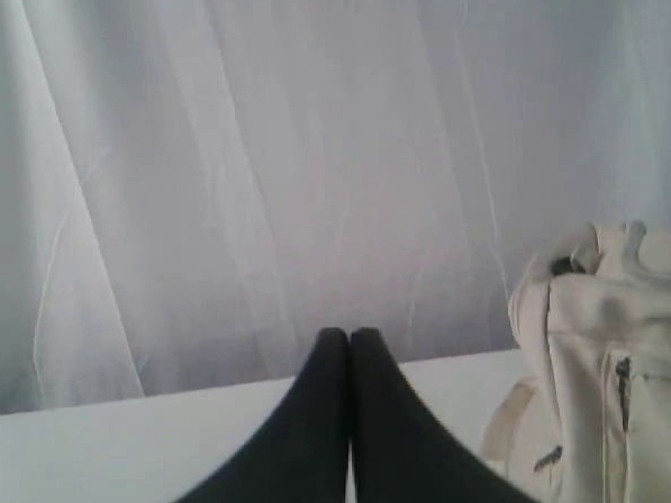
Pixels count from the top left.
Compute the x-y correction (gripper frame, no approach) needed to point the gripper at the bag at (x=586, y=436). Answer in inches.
right by 5.8; down by 6.7
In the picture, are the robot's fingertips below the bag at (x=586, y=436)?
no
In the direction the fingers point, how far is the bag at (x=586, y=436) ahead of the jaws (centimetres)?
17.1
